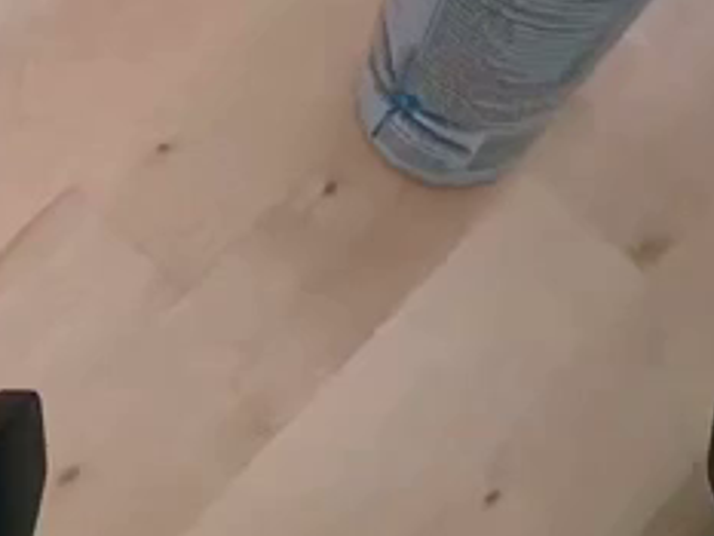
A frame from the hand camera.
<question>What's the range from the camera to point <277, 228>?</question>
<answer>29.5 centimetres</answer>
<question>Tell me how far it is between point <277, 228> and point <271, 445>.</question>
<answer>6.4 centimetres</answer>
<question>Based on this photo, what's the distance between point <599, 145> and point <301, 479>?</question>
<answer>13.8 centimetres</answer>
<question>What distance is point <629, 491> from the camera at?</question>
<answer>29.0 centimetres</answer>
